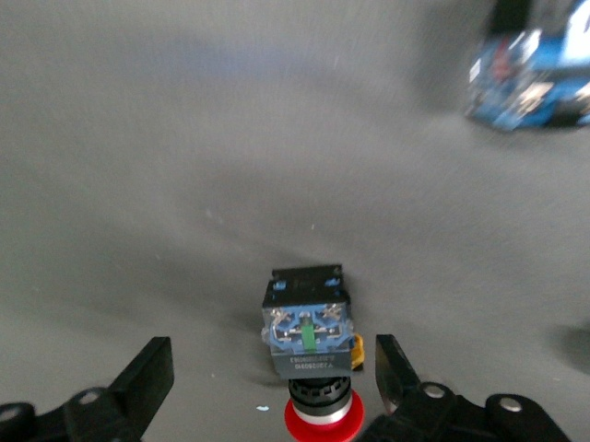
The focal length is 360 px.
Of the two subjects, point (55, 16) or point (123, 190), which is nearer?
point (55, 16)

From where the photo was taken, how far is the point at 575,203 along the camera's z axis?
0.459ft

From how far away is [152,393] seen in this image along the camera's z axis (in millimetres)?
131

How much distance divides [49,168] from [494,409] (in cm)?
18.1

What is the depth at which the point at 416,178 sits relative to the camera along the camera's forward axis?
14.0 centimetres

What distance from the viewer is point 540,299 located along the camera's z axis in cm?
15.9

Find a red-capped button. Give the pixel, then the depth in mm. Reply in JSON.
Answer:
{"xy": [310, 346], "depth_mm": 137}

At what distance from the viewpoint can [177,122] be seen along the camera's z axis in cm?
13.7

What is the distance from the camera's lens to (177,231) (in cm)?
15.6

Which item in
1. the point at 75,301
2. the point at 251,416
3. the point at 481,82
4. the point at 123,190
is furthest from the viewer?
the point at 251,416

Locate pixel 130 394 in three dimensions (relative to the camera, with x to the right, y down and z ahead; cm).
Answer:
(-5.5, 5.6, 11.6)

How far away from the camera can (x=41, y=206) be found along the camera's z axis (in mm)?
155

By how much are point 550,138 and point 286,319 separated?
0.119 metres

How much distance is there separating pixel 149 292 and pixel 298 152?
0.099 m

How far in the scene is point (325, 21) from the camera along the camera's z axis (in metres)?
0.120

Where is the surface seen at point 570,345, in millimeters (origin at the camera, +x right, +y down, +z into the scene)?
(129, 57, 168)

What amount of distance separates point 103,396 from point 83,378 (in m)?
0.116
